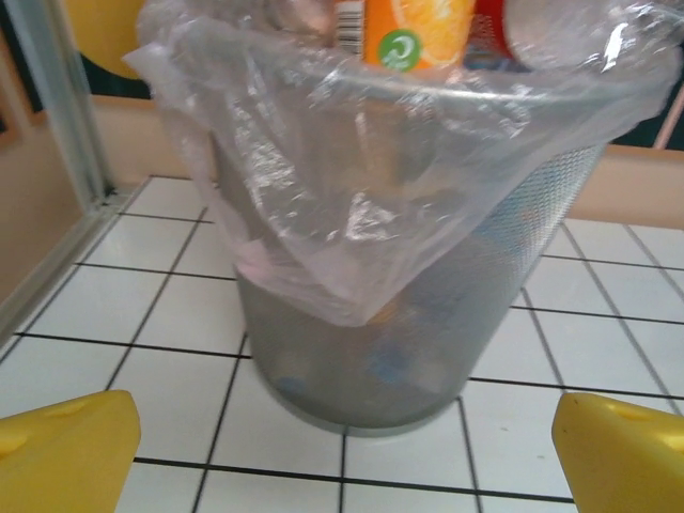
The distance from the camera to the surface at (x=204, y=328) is 15.9 inches.
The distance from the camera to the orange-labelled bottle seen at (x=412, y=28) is 6.3 inches.
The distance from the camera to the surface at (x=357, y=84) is 5.2 inches.
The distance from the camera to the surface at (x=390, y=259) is 6.4 inches.
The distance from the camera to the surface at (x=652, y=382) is 15.7 inches.
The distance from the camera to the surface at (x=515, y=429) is 13.8 inches.
